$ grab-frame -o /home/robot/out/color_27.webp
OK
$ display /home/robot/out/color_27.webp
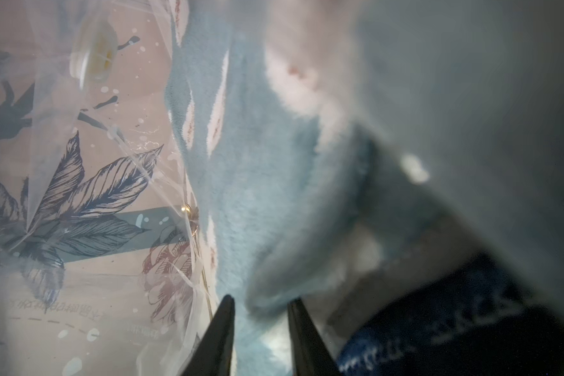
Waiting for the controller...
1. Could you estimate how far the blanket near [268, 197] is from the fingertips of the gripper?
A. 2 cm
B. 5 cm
B.
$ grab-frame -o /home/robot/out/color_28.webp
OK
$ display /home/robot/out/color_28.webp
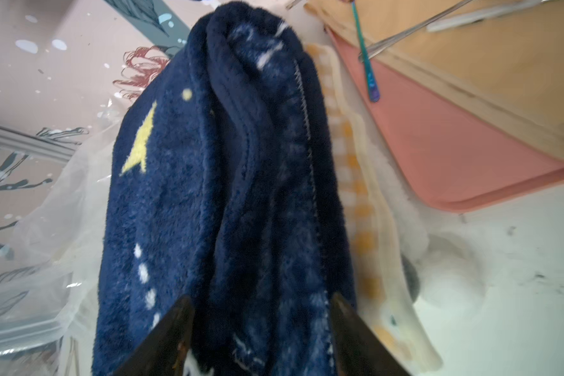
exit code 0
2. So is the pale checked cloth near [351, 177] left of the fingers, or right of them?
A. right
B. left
A.
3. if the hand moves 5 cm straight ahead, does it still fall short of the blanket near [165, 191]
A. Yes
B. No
A.
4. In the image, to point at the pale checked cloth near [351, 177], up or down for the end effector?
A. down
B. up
B.
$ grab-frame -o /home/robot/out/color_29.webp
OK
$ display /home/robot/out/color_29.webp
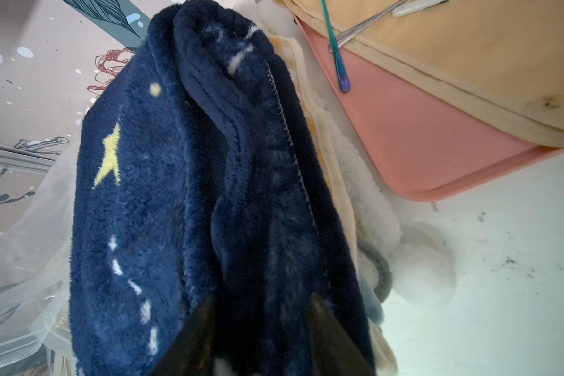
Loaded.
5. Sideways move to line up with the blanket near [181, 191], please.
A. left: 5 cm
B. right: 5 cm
A.
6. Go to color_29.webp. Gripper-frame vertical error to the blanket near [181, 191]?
up: 2 cm
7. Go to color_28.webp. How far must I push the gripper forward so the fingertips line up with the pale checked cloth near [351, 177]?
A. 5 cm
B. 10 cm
B.
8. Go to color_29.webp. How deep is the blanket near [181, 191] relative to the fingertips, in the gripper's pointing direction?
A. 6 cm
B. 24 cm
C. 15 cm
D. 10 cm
A.
